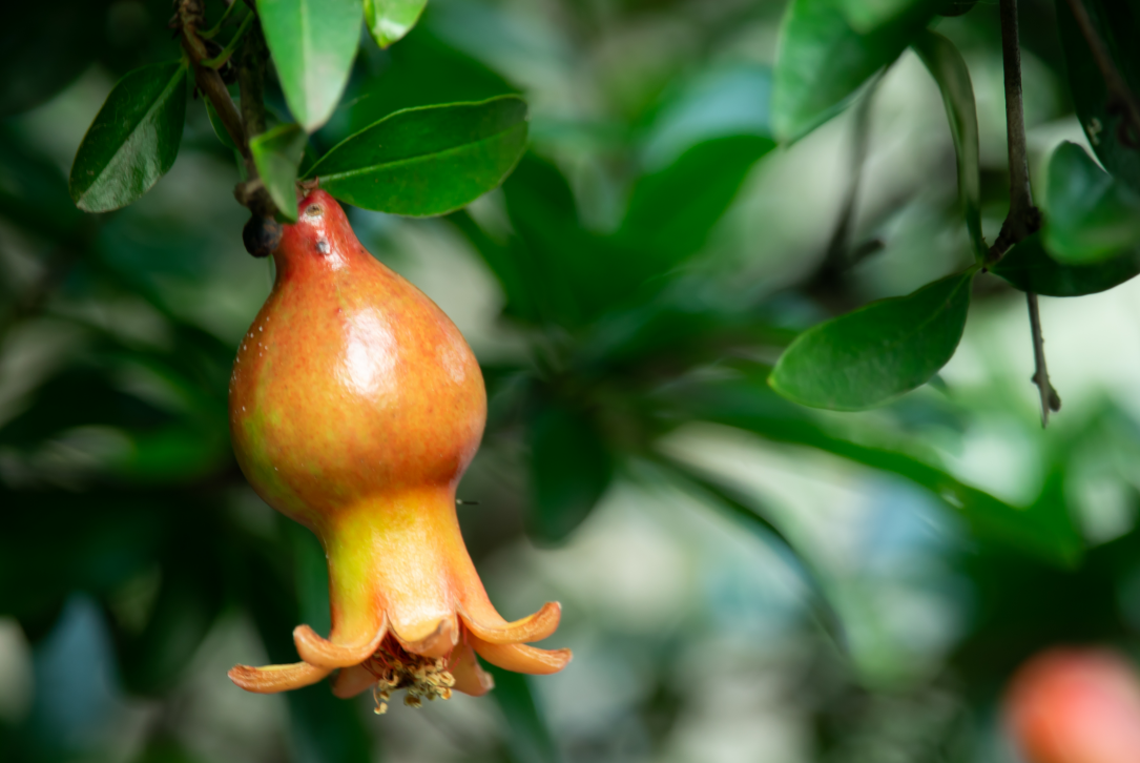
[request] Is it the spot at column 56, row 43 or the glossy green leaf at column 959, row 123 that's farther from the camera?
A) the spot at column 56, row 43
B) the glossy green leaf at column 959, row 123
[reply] A) the spot at column 56, row 43
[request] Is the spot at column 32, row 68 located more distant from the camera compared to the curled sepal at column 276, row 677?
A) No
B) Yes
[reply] B) Yes
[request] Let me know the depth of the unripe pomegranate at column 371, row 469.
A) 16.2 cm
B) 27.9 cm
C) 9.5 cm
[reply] A) 16.2 cm
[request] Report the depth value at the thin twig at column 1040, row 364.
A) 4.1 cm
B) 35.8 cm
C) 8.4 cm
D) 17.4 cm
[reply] D) 17.4 cm
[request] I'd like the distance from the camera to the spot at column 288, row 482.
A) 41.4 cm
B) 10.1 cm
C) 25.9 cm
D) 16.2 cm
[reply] D) 16.2 cm
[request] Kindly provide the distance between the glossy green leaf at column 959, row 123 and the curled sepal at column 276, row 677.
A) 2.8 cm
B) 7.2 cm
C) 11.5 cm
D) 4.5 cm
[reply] C) 11.5 cm
